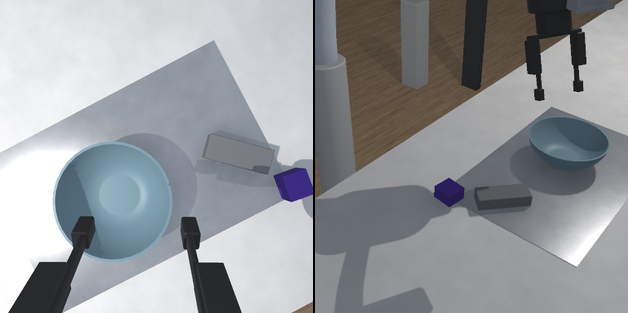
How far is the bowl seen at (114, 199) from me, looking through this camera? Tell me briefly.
About 28.0 cm from the camera.

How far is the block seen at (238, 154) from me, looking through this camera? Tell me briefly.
About 26.1 cm from the camera.

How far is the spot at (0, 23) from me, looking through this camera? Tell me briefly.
About 28.8 cm from the camera.

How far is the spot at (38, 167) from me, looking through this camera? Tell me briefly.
About 28.6 cm from the camera.

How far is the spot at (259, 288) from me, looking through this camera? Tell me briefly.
About 28.0 cm from the camera.

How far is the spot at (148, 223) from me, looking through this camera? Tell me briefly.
About 26.3 cm from the camera.

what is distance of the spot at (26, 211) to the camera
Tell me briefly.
Approximately 28.6 cm.

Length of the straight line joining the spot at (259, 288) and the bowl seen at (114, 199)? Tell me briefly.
22.7 cm

